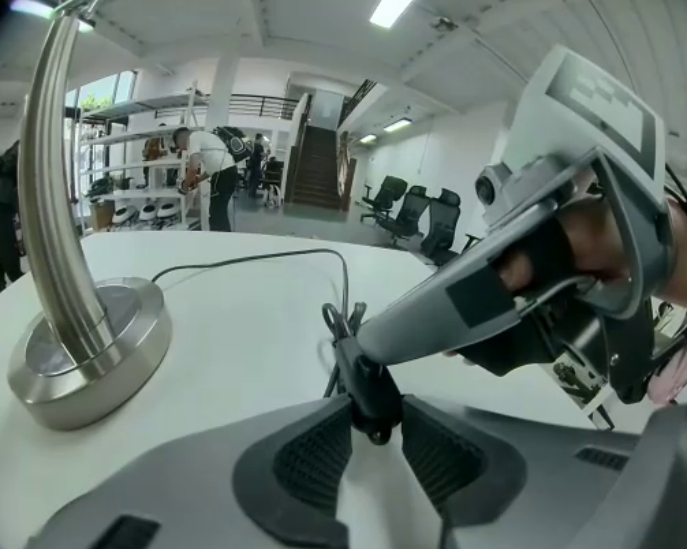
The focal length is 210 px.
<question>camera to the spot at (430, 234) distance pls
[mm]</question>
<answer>about 2234 millimetres</answer>
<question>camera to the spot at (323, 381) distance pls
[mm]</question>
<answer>about 152 millimetres</answer>
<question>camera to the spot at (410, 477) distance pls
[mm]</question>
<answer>about 90 millimetres</answer>
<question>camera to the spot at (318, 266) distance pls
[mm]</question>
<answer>about 335 millimetres</answer>
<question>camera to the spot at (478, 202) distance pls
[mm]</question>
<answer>about 2544 millimetres</answer>
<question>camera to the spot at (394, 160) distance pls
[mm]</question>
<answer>about 4954 millimetres</answer>
